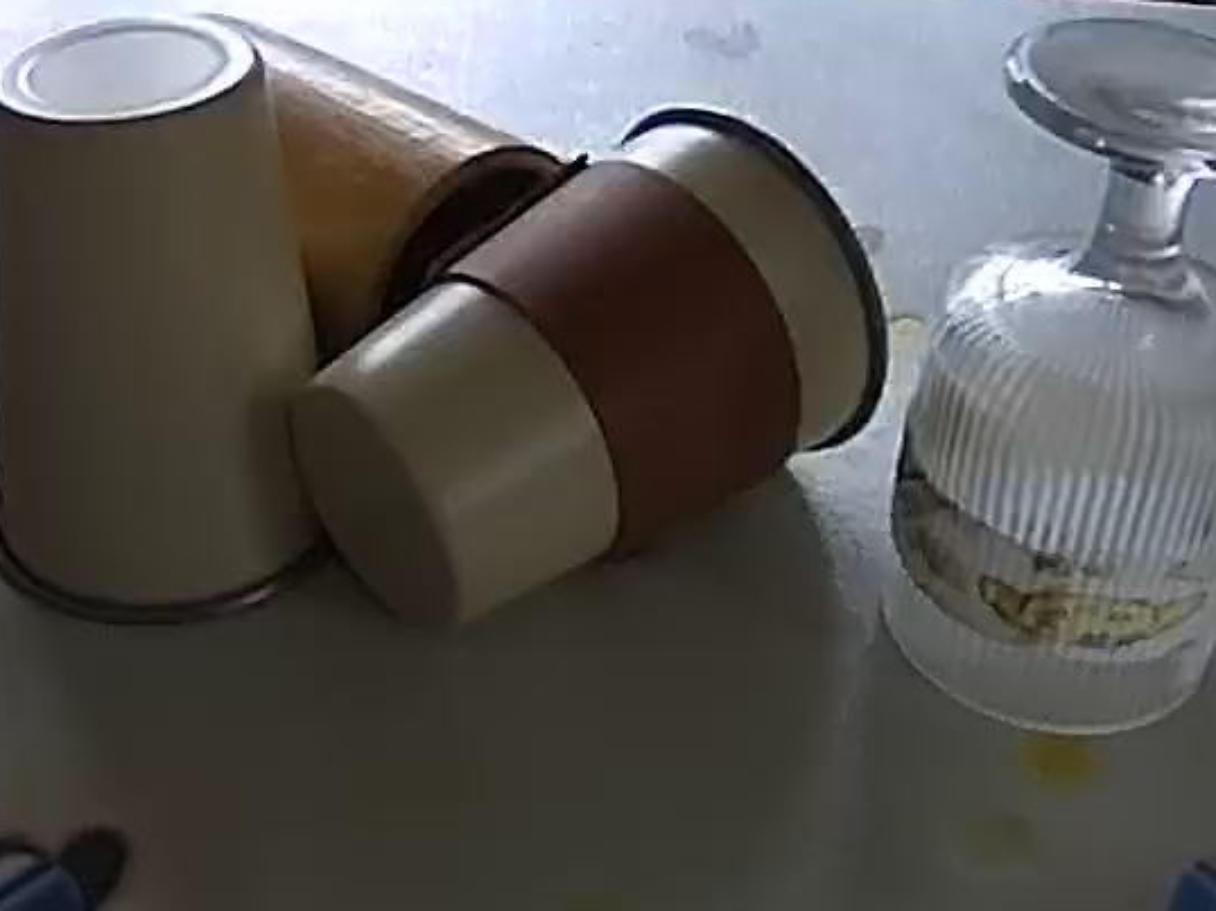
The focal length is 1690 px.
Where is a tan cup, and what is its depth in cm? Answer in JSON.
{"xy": [145, 279], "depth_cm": 29.8}
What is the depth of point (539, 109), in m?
0.537
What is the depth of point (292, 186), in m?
0.353
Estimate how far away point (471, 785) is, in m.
0.299
